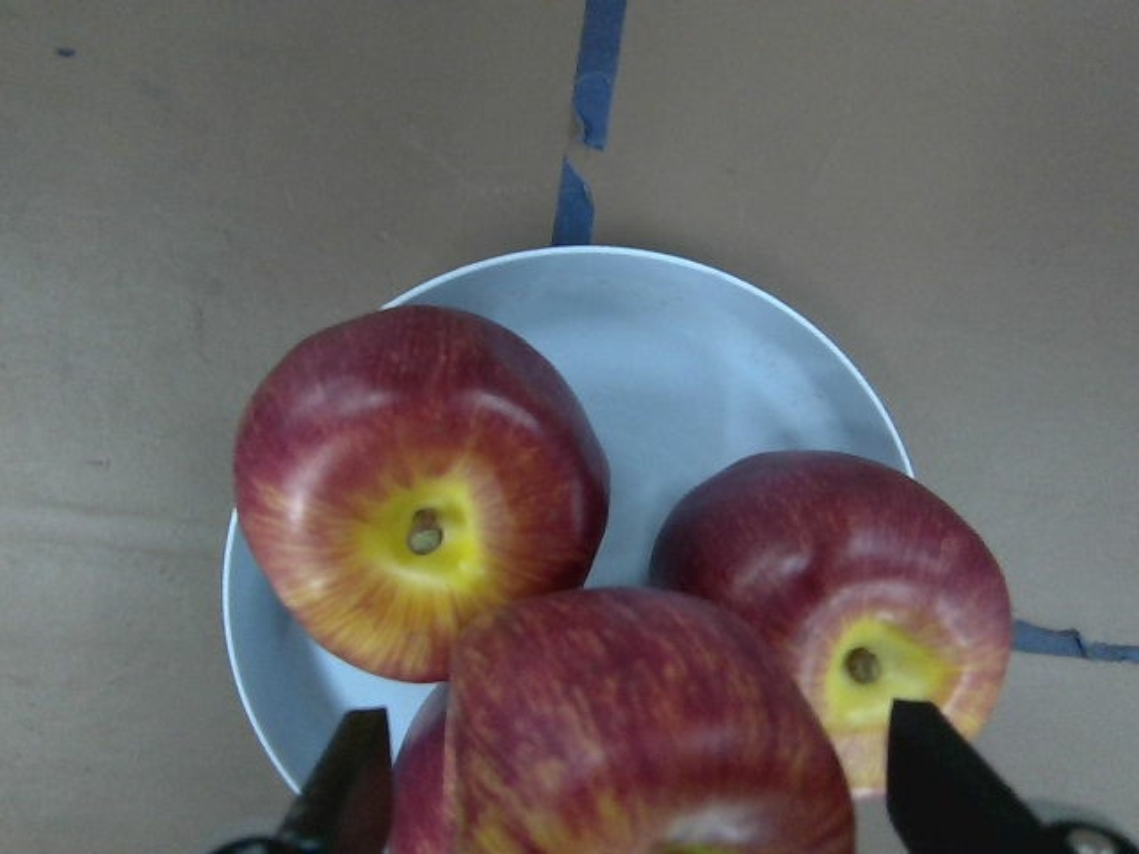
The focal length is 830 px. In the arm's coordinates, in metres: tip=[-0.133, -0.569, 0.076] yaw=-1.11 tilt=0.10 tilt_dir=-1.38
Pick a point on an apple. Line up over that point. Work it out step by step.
Apple: pixel (641, 714)
Spot straight below the gripper: (591, 597)
Gap right in the picture ≈ -0.005 m (measured parallel to the ground, though from here the point appears right of the landing spot)
Gap up in the picture ≈ 0.025 m (measured parallel to the ground, though from here the point appears below the landing spot)
Picture right, in the arm's axes = (cos(yaw), sin(yaw)) = (cos(-1.11), sin(-1.11)) = (0.445, -0.896)
Picture up, in the arm's axes = (-sin(yaw), cos(yaw)) = (0.896, 0.445)
Move = gap right * picture right + gap up * picture up = -0.005 * (0.445, -0.896) + 0.025 * (0.896, 0.445) = (0.020, 0.016) m
Goal = tip + move = (-0.133, -0.569) + (0.020, 0.016) = (-0.113, -0.553) m
Distance to move = sqrt(0.020^2 + 0.016^2) = 0.026 m
Lined up before the move (within 0.02 m)? 0.026 >= 0.02, so no
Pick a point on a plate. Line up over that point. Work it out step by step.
Plate: pixel (694, 356)
Spot straight below the gripper: (591, 597)
Gap right in the picture ≈ 0.028 m
Gap up in the picture ≈ 0.069 m
Picture right, in the arm's axes = (cos(yaw), sin(yaw)) = (cos(-1.11), sin(-1.11)) = (0.445, -0.896)
Picture up, in the arm's axes = (-sin(yaw), cos(yaw)) = (0.896, 0.445)
Move = gap right * picture right + gap up * picture up = 0.028 * (0.445, -0.896) + 0.069 * (0.896, 0.445) = (0.074, 0.006) m
Goal = tip + move = (-0.133, -0.569) + (0.074, 0.006) = (-0.059, -0.563) m
Distance to move = sqrt(0.074^2 + 0.006^2) = 0.074 m
Lined up before the move (within 0.02 m)? 0.074 >= 0.02, so no
